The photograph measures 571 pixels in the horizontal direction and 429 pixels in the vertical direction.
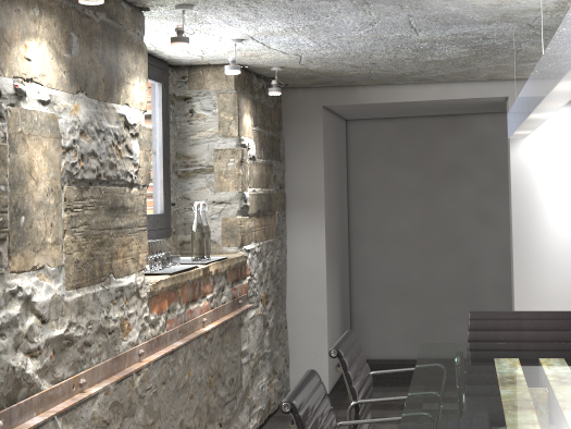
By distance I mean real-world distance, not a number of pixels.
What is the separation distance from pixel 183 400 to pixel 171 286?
0.56m

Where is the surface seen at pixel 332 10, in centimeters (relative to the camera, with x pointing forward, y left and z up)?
(391, -19, 83)

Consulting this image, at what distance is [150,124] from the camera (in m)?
5.16

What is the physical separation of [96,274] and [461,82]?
3903 mm

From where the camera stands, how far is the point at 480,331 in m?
4.45

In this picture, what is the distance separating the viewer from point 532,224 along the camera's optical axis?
21.4 feet

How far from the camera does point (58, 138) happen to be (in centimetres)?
304

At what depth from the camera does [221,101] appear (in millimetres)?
5474

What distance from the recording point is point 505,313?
446cm

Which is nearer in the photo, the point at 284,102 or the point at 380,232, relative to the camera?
the point at 284,102

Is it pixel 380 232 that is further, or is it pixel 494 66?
pixel 380 232

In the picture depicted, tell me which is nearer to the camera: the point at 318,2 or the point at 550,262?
the point at 318,2

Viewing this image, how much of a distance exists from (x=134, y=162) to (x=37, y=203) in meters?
0.83

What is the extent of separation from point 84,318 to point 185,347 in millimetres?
1161

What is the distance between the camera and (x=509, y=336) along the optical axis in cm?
441

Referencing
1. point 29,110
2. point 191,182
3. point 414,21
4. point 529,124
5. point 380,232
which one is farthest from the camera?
point 380,232

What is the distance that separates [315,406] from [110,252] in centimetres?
100

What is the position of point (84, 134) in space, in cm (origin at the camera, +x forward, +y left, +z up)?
(321, 66, 27)

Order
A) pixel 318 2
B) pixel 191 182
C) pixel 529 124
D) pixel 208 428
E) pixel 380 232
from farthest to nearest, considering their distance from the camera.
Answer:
pixel 380 232, pixel 191 182, pixel 208 428, pixel 318 2, pixel 529 124

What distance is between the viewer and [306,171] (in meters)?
6.79

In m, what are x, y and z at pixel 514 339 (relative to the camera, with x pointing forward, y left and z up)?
(4.40, -1.05, -0.57)

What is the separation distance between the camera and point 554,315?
4.40 meters

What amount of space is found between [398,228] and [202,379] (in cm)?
372
